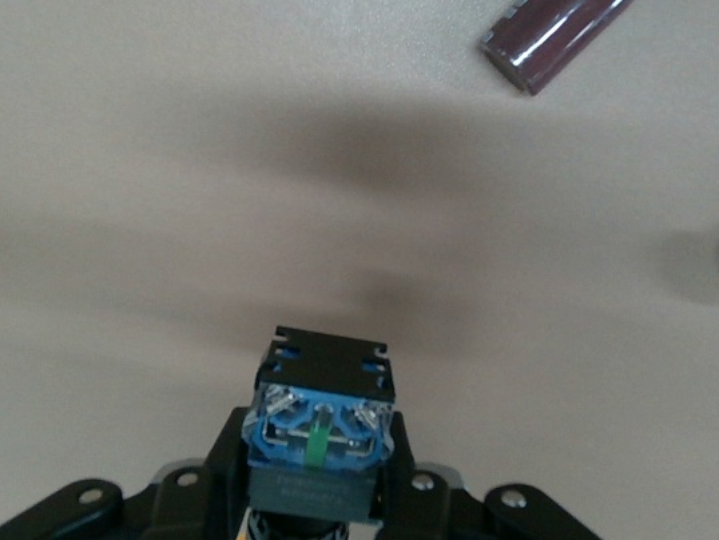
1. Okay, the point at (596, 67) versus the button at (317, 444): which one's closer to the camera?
button at (317, 444)
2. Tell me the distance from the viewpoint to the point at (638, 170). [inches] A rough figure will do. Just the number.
8
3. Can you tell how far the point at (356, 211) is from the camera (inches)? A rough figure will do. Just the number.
9
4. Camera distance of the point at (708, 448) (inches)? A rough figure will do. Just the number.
10
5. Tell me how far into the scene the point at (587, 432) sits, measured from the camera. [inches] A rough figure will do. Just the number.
10
